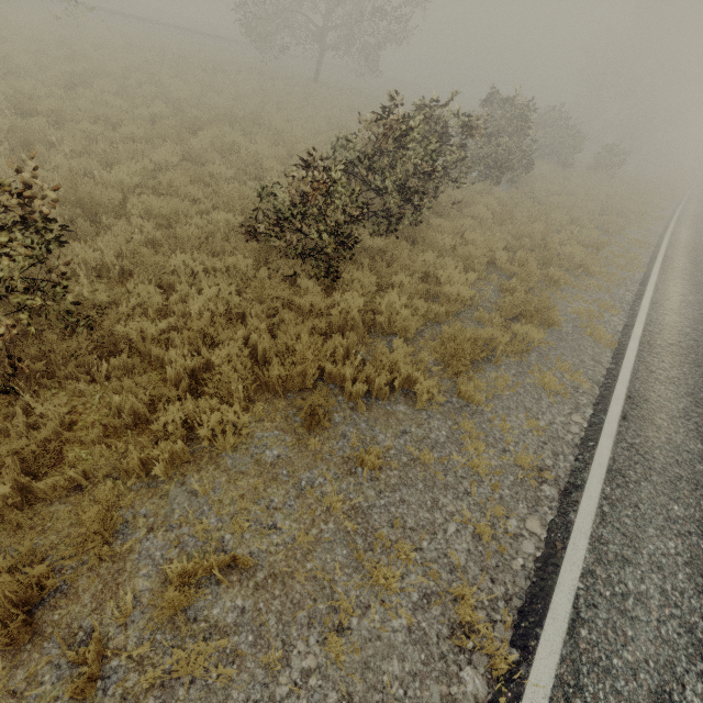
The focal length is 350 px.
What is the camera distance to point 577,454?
4.96 m

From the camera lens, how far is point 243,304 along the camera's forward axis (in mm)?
5523

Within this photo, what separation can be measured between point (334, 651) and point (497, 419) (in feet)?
11.8

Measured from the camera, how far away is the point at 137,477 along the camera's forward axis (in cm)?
350

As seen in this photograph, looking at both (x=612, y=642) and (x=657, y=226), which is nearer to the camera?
(x=612, y=642)

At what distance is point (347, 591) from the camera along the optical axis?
123 inches

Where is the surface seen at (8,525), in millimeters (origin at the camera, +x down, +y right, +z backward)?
(1468, -2893, -2963)

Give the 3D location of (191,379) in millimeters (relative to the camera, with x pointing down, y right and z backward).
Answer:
(368, -2099, -4617)

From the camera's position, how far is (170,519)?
323 cm

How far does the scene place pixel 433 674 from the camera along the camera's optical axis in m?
2.83

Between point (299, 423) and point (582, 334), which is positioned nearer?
point (299, 423)

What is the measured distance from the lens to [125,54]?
18453mm

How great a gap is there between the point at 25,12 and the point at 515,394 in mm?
33632

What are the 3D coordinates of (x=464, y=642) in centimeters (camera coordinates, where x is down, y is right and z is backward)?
(250, 97, -303)

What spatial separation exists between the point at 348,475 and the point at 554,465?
2.86m

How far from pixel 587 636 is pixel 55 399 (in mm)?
5851

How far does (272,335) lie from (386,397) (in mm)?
2154

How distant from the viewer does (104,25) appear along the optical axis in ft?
74.1

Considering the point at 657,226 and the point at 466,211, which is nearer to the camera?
the point at 466,211

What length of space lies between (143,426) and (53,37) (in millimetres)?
22911

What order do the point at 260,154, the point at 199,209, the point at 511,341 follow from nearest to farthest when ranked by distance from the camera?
the point at 511,341 < the point at 199,209 < the point at 260,154

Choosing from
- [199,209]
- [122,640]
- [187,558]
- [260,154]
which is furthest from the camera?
[260,154]

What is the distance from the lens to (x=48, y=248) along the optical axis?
4.23 meters
